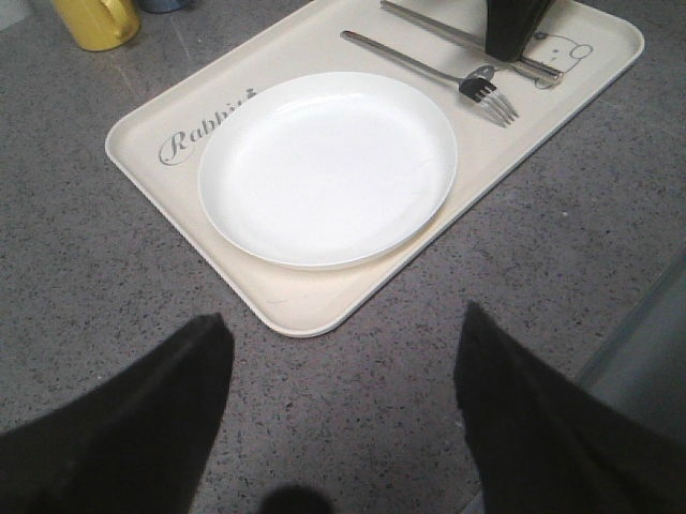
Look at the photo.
Input: the spot at (165, 127) or the spot at (88, 426) nearer to camera
Output: I'd say the spot at (88, 426).
Input: Tell me how far it is between the spot at (88, 426) and the spot at (653, 353). I need it in metres.
Output: They're about 0.295 m apart.
Input: i need the depth for the spot at (339, 27)
I need it in metres.
Output: Approximately 0.494 m.
